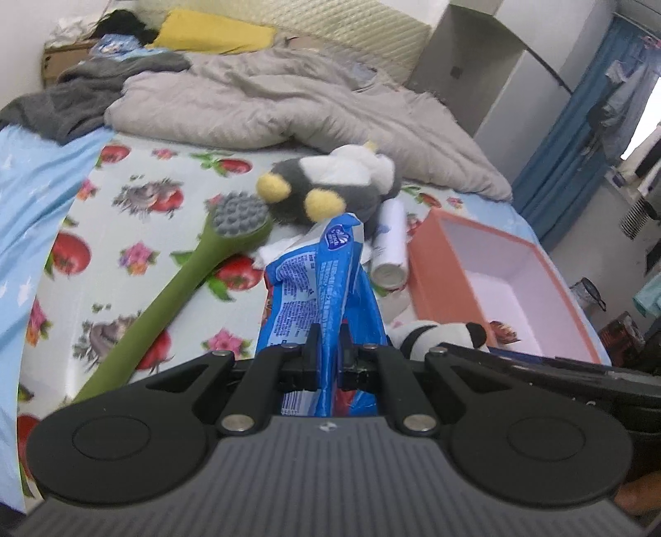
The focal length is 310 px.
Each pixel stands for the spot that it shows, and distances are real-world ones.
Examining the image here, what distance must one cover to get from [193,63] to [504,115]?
1.937 meters

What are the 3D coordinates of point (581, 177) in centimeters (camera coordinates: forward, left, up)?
(168.6, -190.2, 61.2)

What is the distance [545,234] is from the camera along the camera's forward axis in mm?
2059

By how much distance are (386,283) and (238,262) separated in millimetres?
232

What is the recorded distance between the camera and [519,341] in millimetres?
516

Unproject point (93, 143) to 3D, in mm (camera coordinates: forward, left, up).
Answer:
(475, 499, 243)

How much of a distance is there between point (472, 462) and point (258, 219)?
16.90 inches

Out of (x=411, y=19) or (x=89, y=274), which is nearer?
(x=89, y=274)

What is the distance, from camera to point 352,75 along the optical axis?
0.990 metres

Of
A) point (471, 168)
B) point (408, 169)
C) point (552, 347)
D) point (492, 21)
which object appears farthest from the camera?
point (492, 21)

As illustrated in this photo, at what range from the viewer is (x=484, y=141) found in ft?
6.215

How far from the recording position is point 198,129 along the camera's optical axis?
574 millimetres

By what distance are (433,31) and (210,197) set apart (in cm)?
203.6

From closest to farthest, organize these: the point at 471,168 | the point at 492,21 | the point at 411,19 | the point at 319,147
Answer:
the point at 319,147, the point at 471,168, the point at 492,21, the point at 411,19

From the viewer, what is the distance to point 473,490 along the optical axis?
0.123 ft

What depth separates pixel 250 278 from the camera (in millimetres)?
418

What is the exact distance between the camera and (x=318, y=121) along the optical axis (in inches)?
25.35

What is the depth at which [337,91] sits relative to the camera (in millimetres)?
849

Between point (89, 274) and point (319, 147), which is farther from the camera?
point (319, 147)

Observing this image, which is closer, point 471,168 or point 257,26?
point 471,168

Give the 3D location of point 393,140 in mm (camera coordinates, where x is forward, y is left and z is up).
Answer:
(748, -165, 307)

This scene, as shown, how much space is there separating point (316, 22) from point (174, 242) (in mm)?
1739

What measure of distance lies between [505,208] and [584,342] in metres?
0.698
